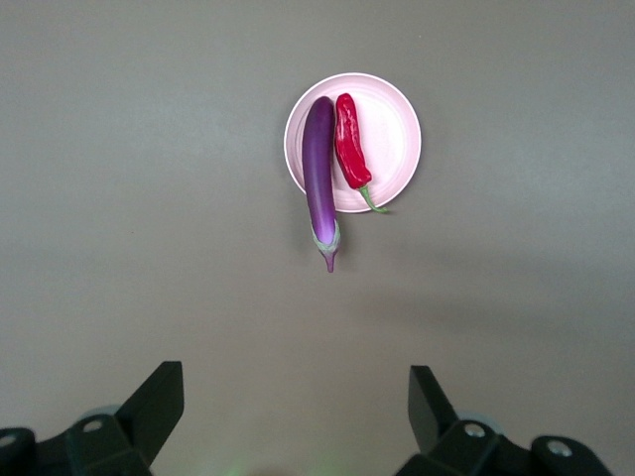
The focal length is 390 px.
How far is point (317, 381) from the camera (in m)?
0.638
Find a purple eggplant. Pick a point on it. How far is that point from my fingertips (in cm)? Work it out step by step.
Where the fingertips would meet: pixel (296, 387), depth ≈ 16.4 cm
Purple eggplant: pixel (320, 119), depth ≈ 53.2 cm
Ahead = object depth - fingertip depth = 53.2 - 16.4 = 36.8 cm
Right of the fingertips ≈ 1.1 cm
Down from the fingertips ≈ -23.2 cm
Straight-line distance = sqrt(ahead^2 + right^2 + down^2) = sqrt(36.8^2 + 1.1^2 + (-23.2)^2) = 43.5 cm
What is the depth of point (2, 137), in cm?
60.3
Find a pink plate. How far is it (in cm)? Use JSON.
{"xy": [389, 124], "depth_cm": 57.0}
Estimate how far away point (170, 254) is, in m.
0.619
